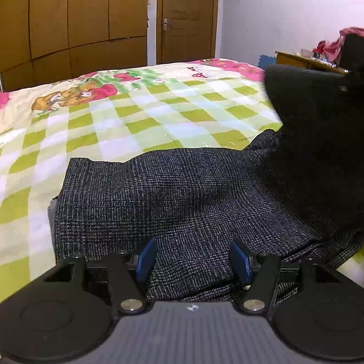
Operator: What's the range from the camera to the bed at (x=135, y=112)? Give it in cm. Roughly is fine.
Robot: Around 41cm.
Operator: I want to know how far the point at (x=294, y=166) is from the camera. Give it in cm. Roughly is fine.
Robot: It's roughly 18cm from the lens.
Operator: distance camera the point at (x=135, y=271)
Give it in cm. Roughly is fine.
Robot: Estimated at 9cm.
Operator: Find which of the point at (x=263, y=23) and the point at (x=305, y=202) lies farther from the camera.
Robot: That would be the point at (x=263, y=23).
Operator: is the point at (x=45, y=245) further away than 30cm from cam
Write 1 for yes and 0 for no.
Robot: 0
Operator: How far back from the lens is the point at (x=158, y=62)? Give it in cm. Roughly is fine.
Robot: About 250cm.
